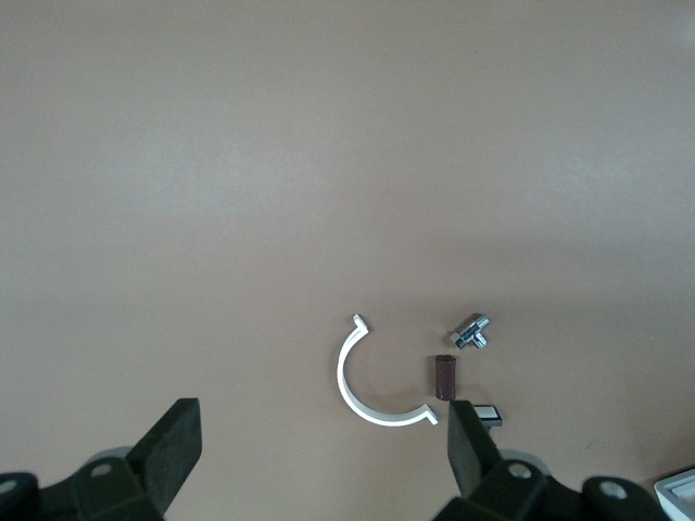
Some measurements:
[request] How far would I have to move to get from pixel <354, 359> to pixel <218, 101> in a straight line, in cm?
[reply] 42.2
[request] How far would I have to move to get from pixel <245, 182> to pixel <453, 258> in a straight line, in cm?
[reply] 31.8
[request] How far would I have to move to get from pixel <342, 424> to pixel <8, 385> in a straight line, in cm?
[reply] 52.9
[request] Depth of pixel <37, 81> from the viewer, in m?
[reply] 0.596
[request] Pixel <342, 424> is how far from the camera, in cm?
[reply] 64.7
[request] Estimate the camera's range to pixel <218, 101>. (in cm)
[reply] 59.1
